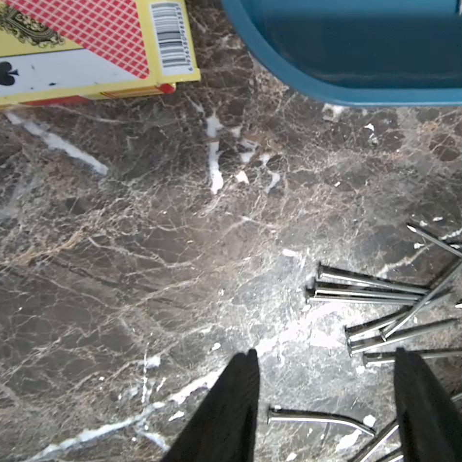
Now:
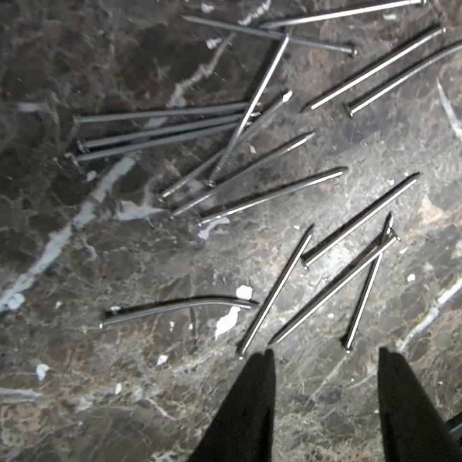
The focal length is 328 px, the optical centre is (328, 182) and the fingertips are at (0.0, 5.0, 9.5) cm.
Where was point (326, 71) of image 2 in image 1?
out of view
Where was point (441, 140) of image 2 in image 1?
out of view
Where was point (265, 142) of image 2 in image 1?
[424, 317]
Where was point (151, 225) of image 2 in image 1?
[329, 353]
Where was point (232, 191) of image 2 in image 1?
[391, 345]
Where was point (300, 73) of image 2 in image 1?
out of view
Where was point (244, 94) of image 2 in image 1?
[424, 283]
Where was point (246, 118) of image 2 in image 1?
[423, 301]
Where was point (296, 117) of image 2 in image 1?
[450, 307]
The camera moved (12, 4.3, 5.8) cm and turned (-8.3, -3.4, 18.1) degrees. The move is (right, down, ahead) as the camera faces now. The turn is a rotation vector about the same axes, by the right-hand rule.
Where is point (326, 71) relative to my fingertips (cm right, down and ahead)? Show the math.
Same point in image 1: out of view, so can't triangulate
Depth by eye ~ 15.0 cm
Right of the camera ~ -0.1 cm
Down from the camera ~ -4.7 cm
Offset = (right, down, depth) - fingertips = (-0.1, -4.7, 15.0) - (0.0, 5.0, 9.5) = (-0.1, -9.7, 5.5) cm
Between the fingers? no
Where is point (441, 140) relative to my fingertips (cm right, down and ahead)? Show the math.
Same point in image 1: out of view, so can't triangulate
Depth by eye ~ 16.6 cm
Right of the camera = (x - centre x) * depth / focal length = (441 - 328) * 16.6 / 328 = 5.7 cm
Down from the camera = (y - centre y) * depth / focal length = (140 - 182) * 16.6 / 328 = -2.1 cm
Offset = (right, down, depth) - fingertips = (5.7, -2.1, 16.6) - (0.0, 5.0, 9.5) = (5.7, -7.1, 7.1) cm
Between the fingers? no
